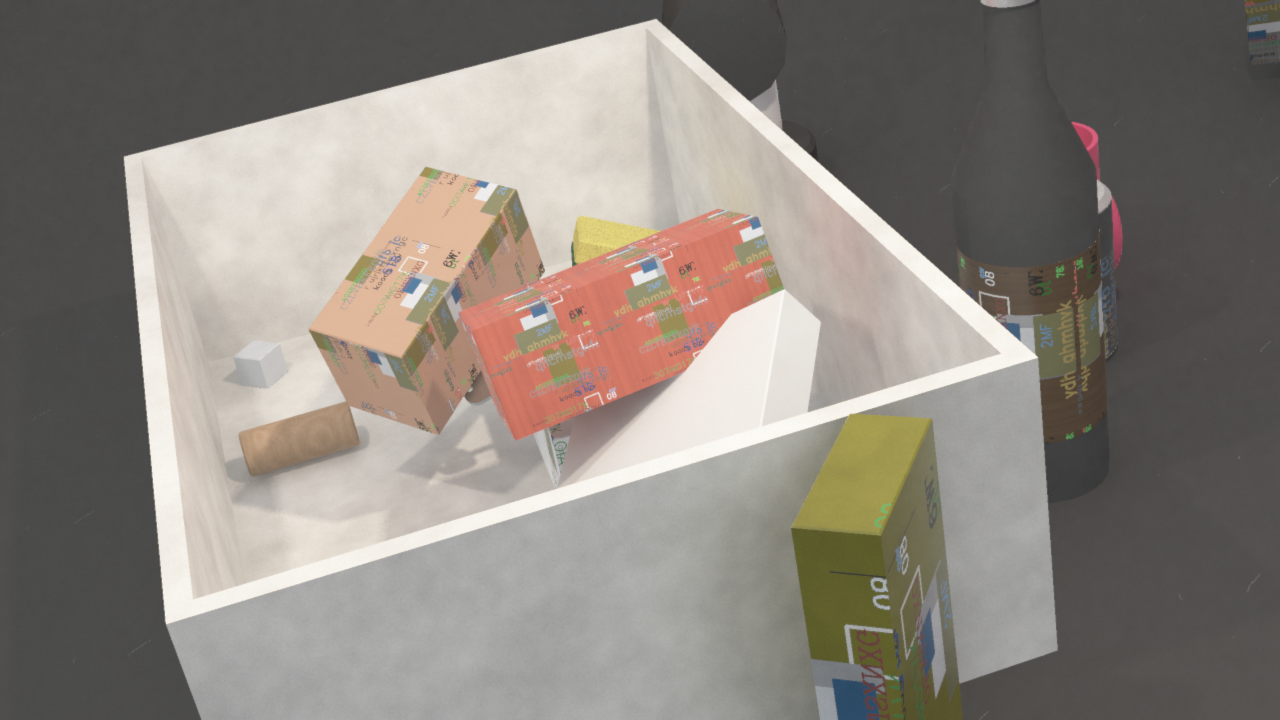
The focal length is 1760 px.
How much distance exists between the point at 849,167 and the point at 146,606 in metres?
0.680

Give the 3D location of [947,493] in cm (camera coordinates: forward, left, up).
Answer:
(82.0, -14.3, -6.2)

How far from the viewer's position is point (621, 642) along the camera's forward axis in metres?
0.803

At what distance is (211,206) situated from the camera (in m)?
1.270

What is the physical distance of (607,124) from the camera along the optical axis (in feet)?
4.362

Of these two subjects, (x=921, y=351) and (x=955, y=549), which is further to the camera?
(x=921, y=351)

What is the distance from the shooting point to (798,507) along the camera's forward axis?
799mm

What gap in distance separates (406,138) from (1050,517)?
0.564 m

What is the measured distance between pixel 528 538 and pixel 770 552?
116 millimetres

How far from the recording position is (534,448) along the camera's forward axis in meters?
1.132

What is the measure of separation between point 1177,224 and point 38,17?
159.9 centimetres

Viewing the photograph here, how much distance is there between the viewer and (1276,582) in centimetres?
89.9

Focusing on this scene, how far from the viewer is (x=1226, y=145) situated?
1.359 m

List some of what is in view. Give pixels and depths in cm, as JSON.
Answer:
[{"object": "cube", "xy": [260, 364], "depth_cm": 125.6}]

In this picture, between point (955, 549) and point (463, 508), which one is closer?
point (955, 549)

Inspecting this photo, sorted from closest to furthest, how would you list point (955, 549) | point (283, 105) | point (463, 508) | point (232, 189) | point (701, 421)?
point (955, 549) → point (701, 421) → point (463, 508) → point (232, 189) → point (283, 105)

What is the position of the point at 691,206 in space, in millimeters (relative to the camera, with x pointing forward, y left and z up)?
(1326, -39, 116)

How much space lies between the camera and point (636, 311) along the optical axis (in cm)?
92.0
